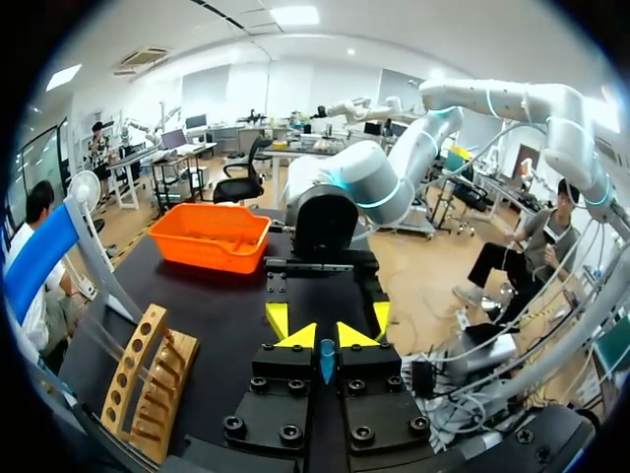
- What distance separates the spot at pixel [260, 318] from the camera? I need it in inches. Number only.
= 13.6
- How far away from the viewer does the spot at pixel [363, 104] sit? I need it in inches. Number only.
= 81.2
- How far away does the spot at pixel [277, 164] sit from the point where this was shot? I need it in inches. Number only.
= 62.7
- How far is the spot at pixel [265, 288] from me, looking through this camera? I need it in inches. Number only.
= 15.9
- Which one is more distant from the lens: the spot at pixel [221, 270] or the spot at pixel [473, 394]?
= spot at pixel [473, 394]
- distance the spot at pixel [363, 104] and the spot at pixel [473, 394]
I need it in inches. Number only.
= 111.2
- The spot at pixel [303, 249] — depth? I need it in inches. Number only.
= 9.8
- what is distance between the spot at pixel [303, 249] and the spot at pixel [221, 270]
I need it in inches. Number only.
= 10.7
